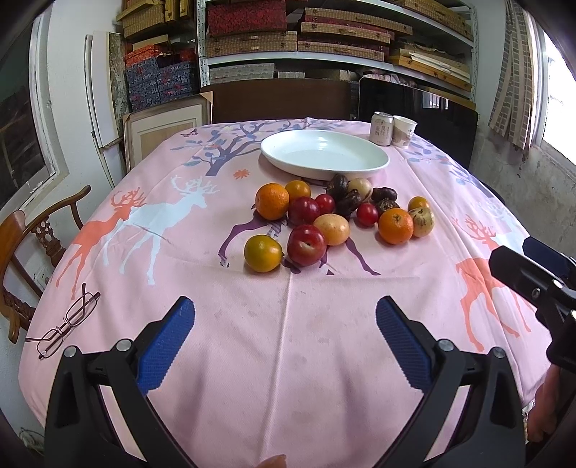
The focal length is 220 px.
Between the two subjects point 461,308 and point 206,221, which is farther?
point 206,221

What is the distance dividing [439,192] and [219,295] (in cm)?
42.0

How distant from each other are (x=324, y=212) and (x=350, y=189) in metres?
0.059

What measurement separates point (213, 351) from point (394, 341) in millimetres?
139

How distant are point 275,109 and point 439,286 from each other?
4.164 ft

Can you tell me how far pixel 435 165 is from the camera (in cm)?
44.0

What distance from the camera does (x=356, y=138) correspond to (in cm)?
47.6

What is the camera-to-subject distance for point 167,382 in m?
0.133

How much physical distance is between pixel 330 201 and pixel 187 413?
0.915 ft

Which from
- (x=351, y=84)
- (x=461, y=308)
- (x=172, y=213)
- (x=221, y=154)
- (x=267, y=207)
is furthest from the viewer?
(x=351, y=84)

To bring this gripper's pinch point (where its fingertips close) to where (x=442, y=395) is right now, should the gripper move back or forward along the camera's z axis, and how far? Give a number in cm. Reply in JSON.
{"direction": "back", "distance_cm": 9.1}

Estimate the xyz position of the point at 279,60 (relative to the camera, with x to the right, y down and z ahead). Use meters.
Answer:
(-0.029, -1.102, 1.056)

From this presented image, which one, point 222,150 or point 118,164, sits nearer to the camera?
point 222,150

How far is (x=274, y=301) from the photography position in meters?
0.199

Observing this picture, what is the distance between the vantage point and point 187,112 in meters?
1.079

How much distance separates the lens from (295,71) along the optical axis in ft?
3.663

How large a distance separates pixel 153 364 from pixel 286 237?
0.213 meters

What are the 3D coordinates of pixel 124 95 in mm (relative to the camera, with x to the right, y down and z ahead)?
(-1129, -1001, 1010)

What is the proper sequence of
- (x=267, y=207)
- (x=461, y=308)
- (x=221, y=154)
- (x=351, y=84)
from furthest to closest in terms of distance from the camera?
1. (x=351, y=84)
2. (x=221, y=154)
3. (x=267, y=207)
4. (x=461, y=308)

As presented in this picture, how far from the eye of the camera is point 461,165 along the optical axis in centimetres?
119.4

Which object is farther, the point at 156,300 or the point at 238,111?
the point at 238,111

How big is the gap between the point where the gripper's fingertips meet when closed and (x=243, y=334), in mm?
72

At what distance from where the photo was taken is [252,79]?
107.4 centimetres

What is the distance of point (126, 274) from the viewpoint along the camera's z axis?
20.5 centimetres

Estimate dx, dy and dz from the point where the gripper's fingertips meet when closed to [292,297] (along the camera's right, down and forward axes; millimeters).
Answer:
(8, 22, 71)

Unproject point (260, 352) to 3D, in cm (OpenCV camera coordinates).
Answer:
(-1.9, 9.3, 16.0)

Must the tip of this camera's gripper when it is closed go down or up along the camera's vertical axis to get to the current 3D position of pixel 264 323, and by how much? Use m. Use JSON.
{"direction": "down", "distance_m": 0.040}
